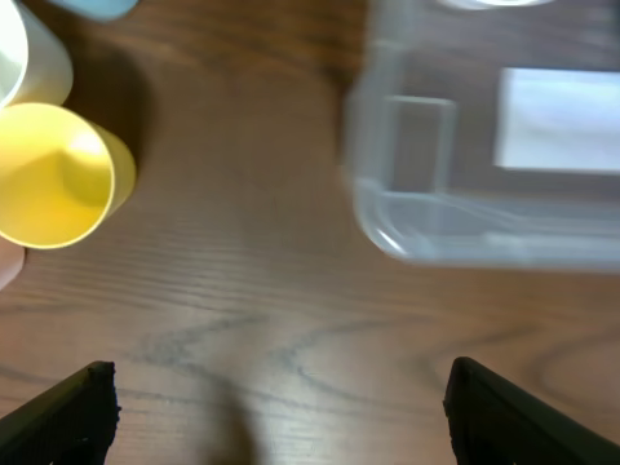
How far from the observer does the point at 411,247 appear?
0.332 metres

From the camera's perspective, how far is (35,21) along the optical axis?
212 mm

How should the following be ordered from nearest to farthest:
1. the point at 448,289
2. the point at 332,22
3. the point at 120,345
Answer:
the point at 332,22, the point at 120,345, the point at 448,289

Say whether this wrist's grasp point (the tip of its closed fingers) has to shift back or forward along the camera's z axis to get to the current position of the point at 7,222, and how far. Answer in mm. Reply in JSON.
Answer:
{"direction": "forward", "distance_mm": 120}

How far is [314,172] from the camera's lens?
31.2 cm

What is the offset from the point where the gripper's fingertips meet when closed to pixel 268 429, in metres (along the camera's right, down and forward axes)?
(-0.026, 0.130, 0.250)

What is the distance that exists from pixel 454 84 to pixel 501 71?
0.119 feet

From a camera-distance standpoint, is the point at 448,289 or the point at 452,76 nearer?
the point at 452,76

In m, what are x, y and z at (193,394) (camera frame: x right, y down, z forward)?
(-0.095, 0.131, 0.330)

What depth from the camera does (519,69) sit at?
31.8cm

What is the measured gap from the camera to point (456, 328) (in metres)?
0.350

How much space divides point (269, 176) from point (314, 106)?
2.34 inches

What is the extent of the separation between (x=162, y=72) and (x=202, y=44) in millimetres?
34

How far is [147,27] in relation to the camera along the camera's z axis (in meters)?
0.278

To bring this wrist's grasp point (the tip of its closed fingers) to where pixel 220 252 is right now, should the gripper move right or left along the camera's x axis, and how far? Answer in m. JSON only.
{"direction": "left", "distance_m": 0.059}

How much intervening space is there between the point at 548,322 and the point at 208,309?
0.907 feet

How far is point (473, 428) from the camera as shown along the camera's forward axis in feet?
0.241

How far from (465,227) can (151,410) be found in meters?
0.288

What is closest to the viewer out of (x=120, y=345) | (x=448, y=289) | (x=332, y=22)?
(x=332, y=22)

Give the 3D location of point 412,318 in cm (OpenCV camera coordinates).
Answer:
(8.1, 6.9, 34.3)

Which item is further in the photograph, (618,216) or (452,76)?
(618,216)

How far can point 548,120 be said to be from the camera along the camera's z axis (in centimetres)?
32.7

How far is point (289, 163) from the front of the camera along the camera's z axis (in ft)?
1.011

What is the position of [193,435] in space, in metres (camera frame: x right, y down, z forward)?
(-0.097, 0.168, 0.337)

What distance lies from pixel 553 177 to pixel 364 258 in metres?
0.157

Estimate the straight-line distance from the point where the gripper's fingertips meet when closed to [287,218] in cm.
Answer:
22.5
